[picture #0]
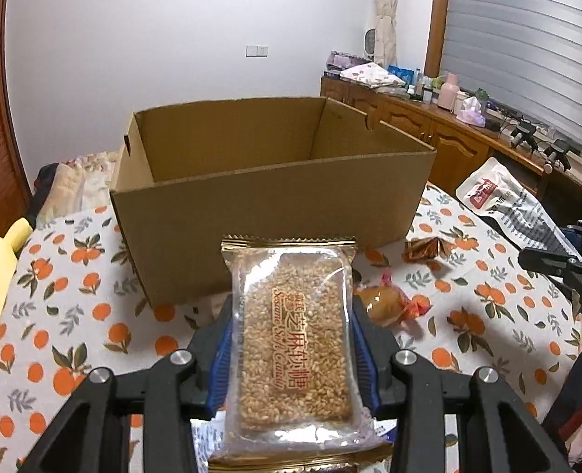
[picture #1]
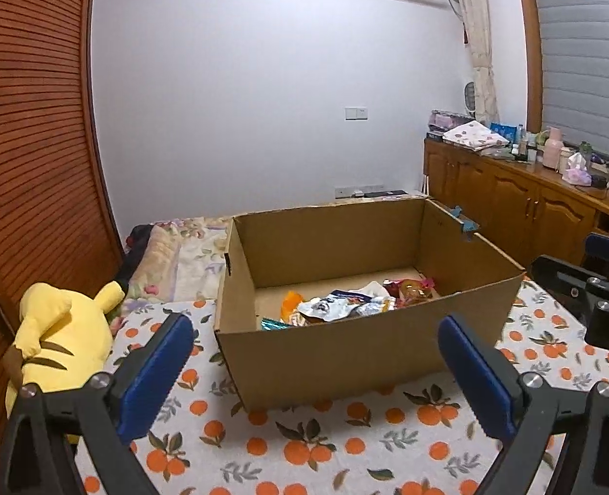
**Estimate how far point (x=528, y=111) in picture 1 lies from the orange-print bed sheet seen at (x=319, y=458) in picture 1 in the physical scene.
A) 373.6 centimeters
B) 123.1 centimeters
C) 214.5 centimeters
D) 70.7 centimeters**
C) 214.5 centimeters

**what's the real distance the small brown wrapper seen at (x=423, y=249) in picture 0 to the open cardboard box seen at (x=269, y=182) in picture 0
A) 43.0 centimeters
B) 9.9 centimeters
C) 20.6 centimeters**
C) 20.6 centimeters

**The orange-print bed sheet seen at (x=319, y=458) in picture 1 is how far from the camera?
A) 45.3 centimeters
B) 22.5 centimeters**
B) 22.5 centimeters

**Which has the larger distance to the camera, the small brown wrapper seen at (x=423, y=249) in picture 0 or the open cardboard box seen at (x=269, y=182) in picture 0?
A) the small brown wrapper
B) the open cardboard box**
A) the small brown wrapper

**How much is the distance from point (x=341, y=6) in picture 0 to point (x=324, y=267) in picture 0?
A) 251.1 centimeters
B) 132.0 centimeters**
A) 251.1 centimeters

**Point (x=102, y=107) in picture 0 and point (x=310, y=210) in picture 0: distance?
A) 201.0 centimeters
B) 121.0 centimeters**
A) 201.0 centimeters

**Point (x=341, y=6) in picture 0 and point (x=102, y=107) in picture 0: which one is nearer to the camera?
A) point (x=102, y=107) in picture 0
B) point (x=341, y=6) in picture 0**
A) point (x=102, y=107) in picture 0

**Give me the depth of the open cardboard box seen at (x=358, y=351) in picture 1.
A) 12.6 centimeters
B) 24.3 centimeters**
B) 24.3 centimeters

